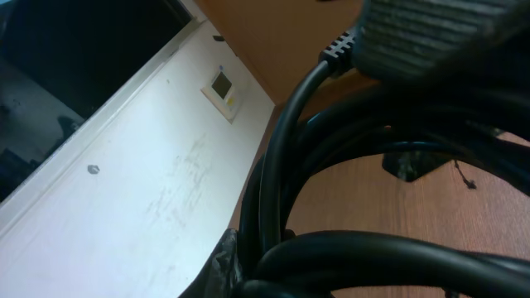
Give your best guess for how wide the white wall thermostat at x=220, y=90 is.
11.3 centimetres

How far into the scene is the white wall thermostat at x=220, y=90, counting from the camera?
77.9 centimetres

